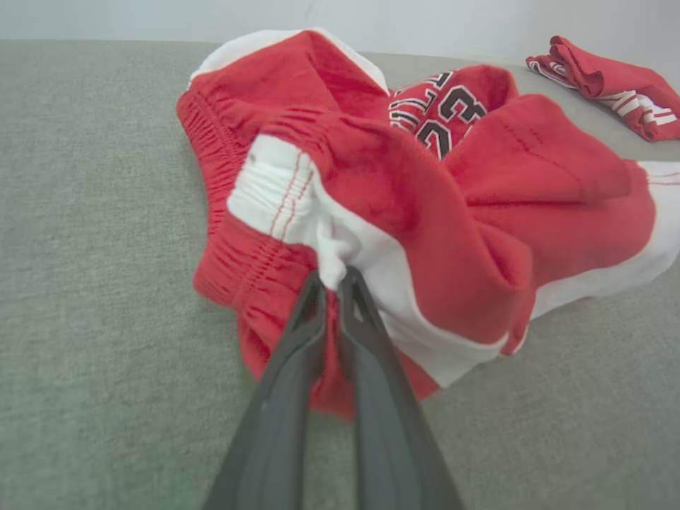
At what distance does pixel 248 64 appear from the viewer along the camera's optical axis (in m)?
0.16

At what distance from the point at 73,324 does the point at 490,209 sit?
15.7cm

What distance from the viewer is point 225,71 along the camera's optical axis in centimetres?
16.1

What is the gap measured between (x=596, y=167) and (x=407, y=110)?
0.268ft

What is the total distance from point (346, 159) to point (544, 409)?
0.447 feet

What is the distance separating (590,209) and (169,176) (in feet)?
0.61

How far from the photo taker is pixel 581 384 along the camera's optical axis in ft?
0.52

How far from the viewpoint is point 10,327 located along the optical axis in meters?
0.12

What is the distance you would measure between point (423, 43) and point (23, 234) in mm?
623

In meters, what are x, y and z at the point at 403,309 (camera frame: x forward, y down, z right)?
(0.101, 0.016, 0.019)

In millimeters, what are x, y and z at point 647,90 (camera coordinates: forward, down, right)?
(375, -181, 336)

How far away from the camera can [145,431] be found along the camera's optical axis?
4.23 inches

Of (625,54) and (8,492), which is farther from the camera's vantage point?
(625,54)

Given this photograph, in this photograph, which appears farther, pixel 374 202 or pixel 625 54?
pixel 625 54

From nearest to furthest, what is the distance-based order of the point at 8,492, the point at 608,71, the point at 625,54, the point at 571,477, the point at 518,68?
the point at 8,492 → the point at 571,477 → the point at 608,71 → the point at 518,68 → the point at 625,54

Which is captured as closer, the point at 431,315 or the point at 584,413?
the point at 431,315

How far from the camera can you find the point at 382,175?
0.337ft

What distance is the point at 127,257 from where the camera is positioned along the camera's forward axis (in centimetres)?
14.1

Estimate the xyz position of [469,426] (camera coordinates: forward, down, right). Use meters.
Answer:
(0.134, 0.069, 0.052)

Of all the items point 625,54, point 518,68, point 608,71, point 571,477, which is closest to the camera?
point 571,477

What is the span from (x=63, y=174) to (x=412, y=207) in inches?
6.68

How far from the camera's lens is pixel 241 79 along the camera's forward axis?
16.1 centimetres

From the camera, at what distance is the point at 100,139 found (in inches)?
7.18
